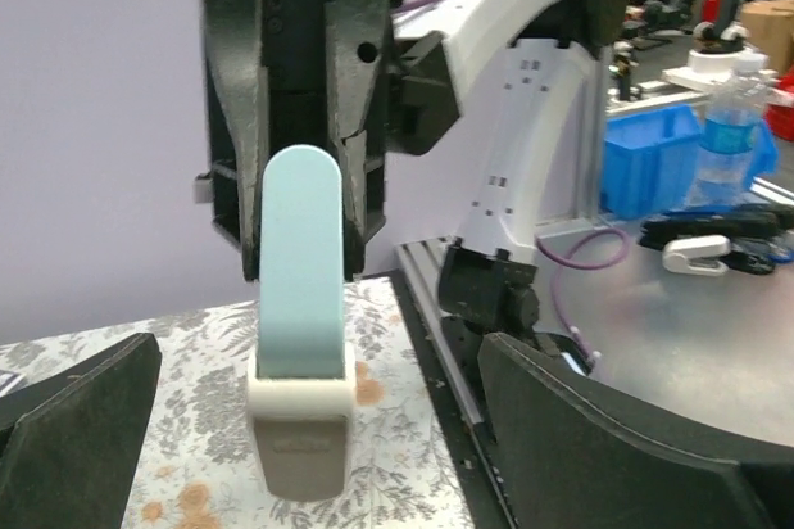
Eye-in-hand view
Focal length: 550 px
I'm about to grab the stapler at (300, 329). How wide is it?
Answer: 22 millimeters
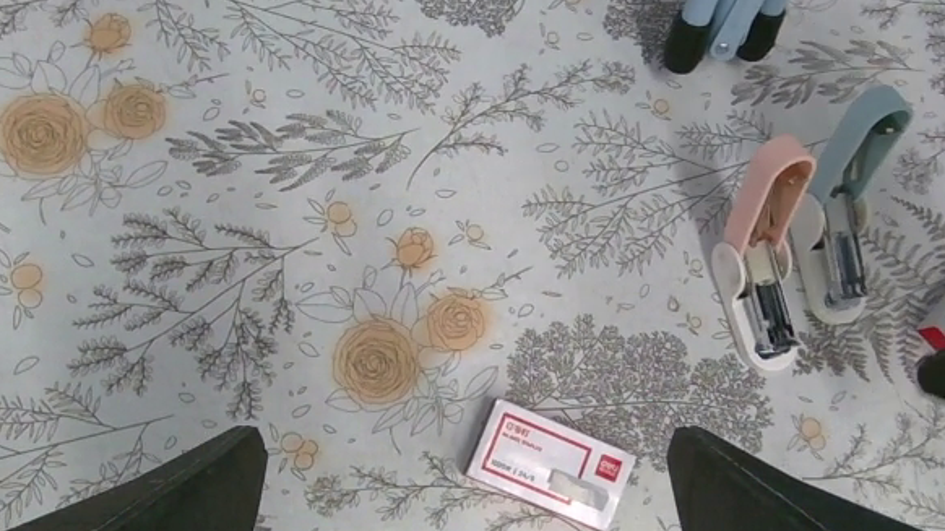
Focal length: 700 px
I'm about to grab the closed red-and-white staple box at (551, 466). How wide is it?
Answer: 38 millimeters
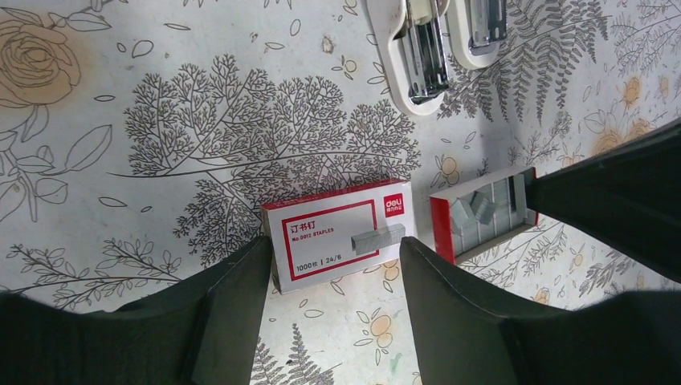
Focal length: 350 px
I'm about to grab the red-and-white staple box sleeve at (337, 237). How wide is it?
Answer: 38 millimeters
